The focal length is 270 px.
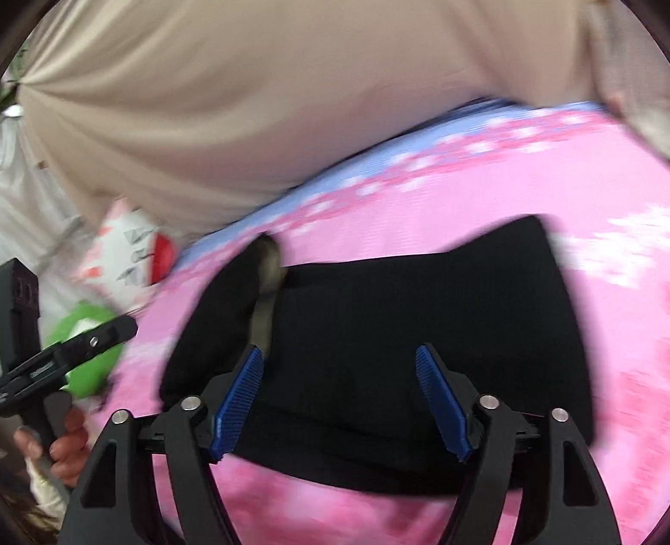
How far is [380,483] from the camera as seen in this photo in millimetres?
125

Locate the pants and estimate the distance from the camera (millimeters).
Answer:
(423, 315), 198 millimeters

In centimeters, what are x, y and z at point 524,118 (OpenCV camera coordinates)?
(33.7, -27.9, 32.3)

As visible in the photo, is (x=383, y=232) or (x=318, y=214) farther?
(x=318, y=214)

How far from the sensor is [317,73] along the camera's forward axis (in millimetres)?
347

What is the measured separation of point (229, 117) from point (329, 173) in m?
0.253

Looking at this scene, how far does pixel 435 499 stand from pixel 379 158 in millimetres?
527

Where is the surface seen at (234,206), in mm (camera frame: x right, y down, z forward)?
(-271, -179, 670)

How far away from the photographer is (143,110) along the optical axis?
1.265 feet

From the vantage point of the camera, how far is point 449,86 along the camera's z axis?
35.9 cm

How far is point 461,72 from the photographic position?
33.0 centimetres

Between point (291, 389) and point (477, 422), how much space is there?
0.176 m

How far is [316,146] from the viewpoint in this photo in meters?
0.481

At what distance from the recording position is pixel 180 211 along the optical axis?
2.275 ft

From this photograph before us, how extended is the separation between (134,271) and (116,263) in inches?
3.00

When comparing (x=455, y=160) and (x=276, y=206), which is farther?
(x=276, y=206)

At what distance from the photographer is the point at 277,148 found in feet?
1.568

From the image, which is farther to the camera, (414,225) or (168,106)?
(168,106)
